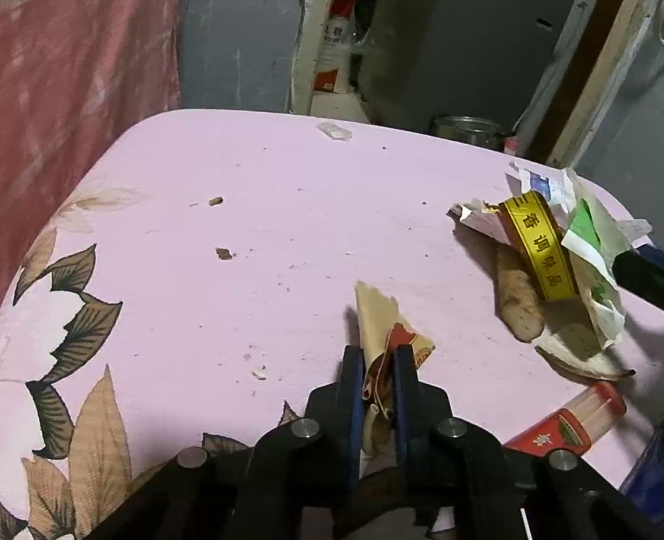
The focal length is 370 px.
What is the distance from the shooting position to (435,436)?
74mm

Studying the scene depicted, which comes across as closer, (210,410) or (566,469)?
(566,469)

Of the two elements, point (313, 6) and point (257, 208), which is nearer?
point (257, 208)

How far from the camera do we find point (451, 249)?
0.182 metres

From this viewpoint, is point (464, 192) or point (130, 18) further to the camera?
point (130, 18)

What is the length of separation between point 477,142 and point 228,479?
104.5 centimetres

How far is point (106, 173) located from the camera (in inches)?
7.01

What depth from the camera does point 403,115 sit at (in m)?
1.066

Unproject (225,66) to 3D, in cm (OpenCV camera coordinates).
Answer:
(-19.8, -35.7, 55.7)

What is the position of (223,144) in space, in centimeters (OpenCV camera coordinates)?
(-7.1, -7.9, 21.5)

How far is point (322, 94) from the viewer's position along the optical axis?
1.437 metres

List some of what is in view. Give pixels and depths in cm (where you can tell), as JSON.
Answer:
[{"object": "yellow band", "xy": [540, 249]}, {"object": "tan wrapper", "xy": [378, 321], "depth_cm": 13.1}, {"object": "pink counter", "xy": [228, 196], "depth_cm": 18.1}, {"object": "brown peel", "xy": [517, 299], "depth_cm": 14.6}, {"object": "red tube", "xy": [567, 425], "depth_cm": 11.1}]

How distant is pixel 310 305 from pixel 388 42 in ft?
4.186

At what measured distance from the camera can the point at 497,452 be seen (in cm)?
6.6

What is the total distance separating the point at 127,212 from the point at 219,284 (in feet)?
0.224

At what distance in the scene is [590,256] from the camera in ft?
0.401

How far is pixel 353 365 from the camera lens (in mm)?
106

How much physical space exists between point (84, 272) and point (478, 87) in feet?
3.923
